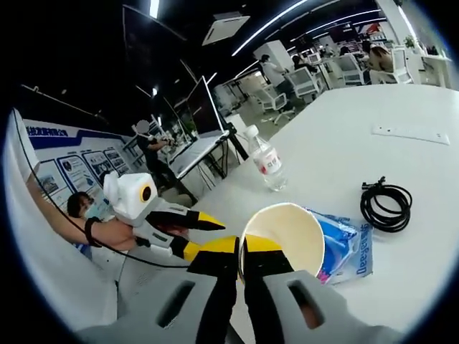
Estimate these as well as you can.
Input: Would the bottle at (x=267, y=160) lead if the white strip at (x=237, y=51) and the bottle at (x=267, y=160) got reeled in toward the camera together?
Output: yes
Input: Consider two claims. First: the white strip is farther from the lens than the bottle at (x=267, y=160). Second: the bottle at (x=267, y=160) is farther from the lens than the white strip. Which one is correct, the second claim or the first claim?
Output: the first claim
